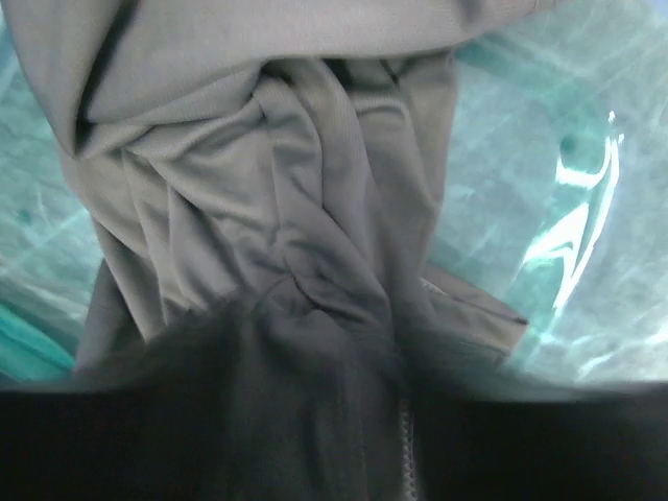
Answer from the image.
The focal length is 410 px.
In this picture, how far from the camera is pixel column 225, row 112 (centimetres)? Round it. 16
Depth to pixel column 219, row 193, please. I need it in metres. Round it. 0.17
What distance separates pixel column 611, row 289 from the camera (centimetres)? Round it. 21
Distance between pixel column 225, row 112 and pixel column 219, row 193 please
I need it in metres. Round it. 0.03
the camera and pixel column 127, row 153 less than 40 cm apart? Yep
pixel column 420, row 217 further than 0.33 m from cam Nope
